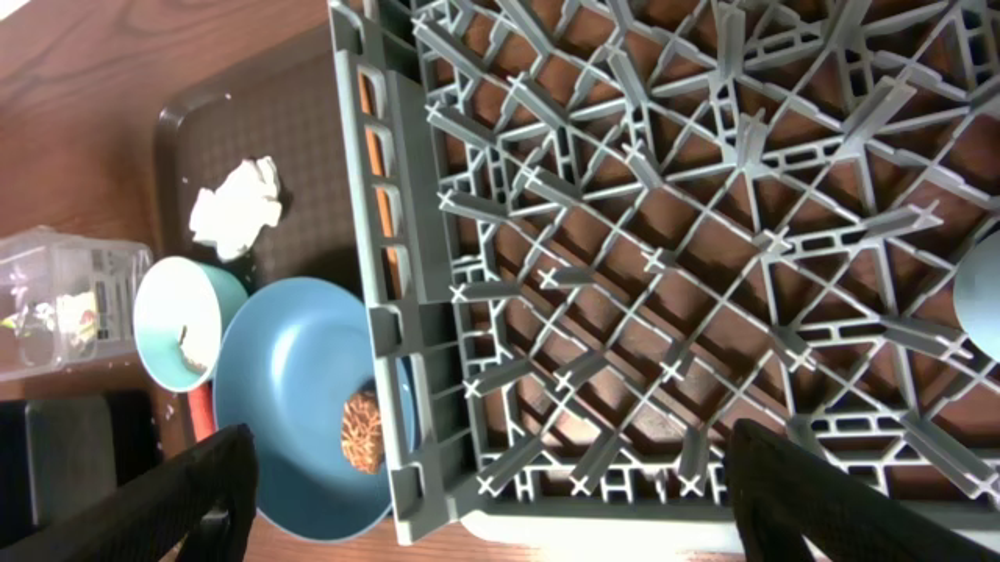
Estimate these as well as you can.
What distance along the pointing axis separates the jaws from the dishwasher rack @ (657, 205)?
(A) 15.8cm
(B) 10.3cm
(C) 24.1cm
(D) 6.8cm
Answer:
(C)
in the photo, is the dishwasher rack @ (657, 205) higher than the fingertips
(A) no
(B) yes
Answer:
(B)
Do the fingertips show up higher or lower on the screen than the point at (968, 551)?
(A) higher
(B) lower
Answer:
(A)
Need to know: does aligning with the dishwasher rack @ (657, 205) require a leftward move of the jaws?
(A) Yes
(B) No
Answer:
(B)
